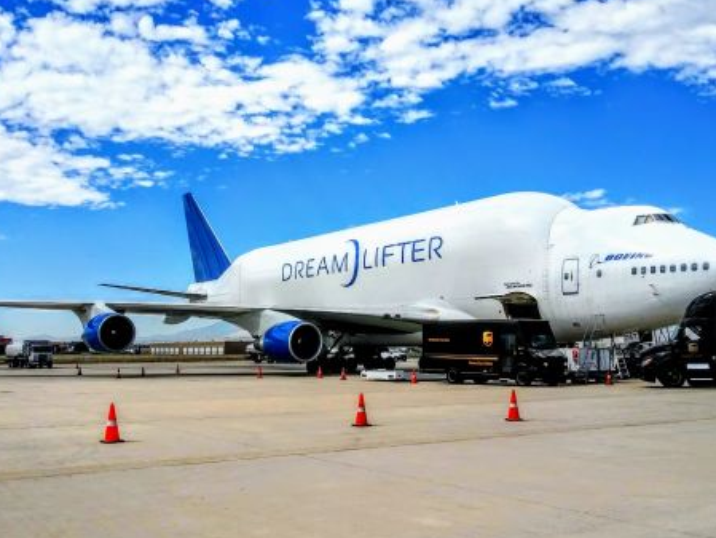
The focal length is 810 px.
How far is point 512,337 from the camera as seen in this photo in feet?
83.2

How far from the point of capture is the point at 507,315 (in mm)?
28373

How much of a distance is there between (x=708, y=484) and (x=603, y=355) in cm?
2149

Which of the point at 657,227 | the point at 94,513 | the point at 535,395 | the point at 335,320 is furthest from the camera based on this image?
the point at 335,320

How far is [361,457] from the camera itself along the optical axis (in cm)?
1021

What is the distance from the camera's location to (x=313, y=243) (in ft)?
131

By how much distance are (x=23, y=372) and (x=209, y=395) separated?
885 inches

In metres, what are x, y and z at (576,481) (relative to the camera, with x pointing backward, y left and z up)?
(-8.41, -2.30, -2.23)

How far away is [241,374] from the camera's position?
35996 millimetres

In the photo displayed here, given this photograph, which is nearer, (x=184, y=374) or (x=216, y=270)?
(x=184, y=374)

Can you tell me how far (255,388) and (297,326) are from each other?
7356 mm

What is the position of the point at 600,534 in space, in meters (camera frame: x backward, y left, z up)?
(-6.16, -1.87, -2.05)

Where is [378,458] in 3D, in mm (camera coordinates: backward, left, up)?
(-10062, -261, -2385)

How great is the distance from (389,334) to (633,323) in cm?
1211

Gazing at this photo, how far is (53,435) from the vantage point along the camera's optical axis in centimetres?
1286

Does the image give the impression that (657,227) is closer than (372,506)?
No

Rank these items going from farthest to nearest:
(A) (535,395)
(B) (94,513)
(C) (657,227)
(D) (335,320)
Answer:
1. (D) (335,320)
2. (C) (657,227)
3. (A) (535,395)
4. (B) (94,513)

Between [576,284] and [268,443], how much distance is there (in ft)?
54.6

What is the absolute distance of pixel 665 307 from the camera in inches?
938

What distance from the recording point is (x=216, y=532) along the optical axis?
20.9 ft

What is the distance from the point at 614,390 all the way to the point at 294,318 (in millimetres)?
16497

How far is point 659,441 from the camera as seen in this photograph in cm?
1149

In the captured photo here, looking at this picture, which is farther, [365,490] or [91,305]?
[91,305]
